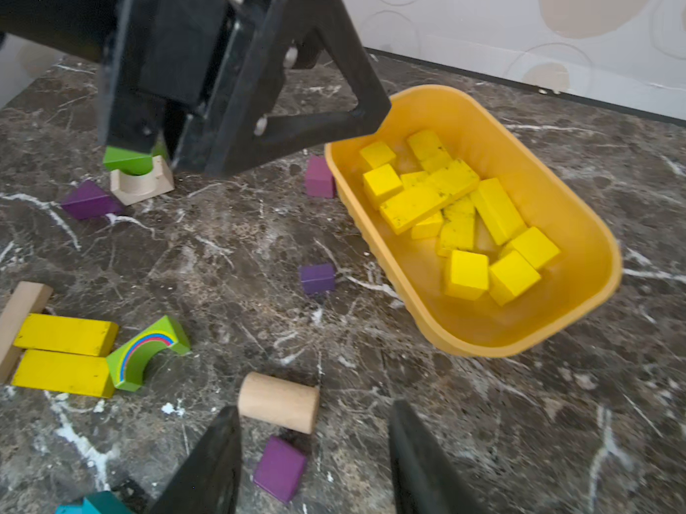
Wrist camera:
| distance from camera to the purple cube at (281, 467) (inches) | 9.2 |
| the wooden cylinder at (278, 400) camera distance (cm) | 25.5 |
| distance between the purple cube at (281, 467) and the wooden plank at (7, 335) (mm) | 289 |
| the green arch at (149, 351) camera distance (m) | 0.299 |
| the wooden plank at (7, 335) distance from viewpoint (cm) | 31.8 |
